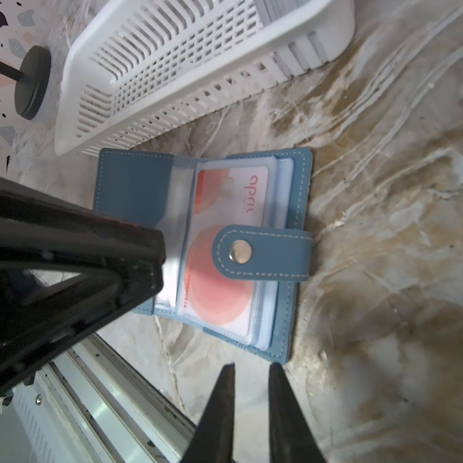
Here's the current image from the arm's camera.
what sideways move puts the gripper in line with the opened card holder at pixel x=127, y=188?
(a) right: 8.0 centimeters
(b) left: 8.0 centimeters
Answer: b
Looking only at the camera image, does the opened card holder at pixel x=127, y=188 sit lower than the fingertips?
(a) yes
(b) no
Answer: b
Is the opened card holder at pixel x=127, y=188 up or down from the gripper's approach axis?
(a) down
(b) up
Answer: b
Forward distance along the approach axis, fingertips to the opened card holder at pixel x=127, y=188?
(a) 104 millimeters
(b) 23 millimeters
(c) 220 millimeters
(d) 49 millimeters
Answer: a
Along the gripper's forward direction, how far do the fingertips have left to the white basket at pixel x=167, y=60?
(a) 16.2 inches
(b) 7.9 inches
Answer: b
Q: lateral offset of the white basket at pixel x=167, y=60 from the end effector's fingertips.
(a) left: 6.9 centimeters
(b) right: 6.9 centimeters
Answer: a
